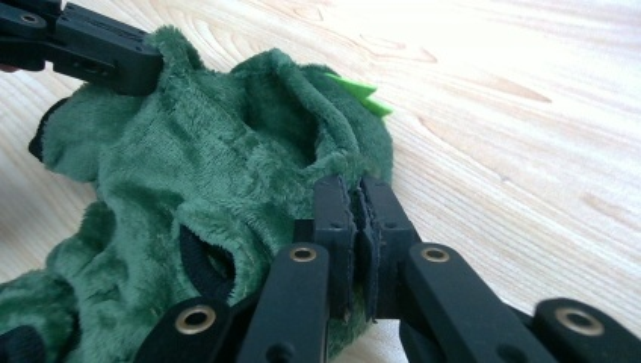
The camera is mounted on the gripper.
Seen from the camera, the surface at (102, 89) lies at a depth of 160 mm.
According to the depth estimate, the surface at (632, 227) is 145 mm from the camera.
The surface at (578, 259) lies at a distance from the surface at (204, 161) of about 163 mm.
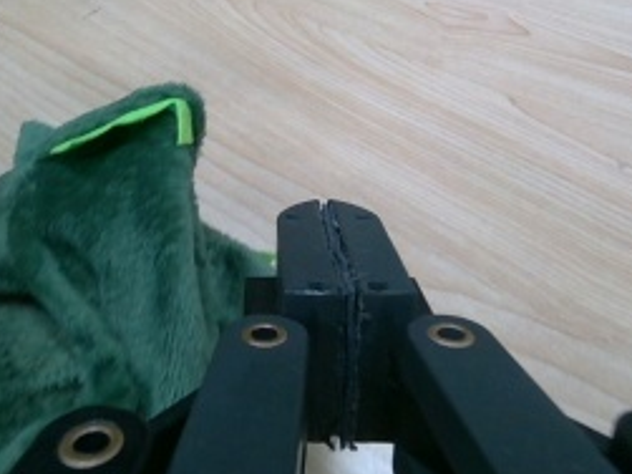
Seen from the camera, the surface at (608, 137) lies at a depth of 240 mm.
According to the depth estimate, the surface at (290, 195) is 240 mm from the camera.
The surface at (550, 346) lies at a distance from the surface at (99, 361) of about 143 mm.
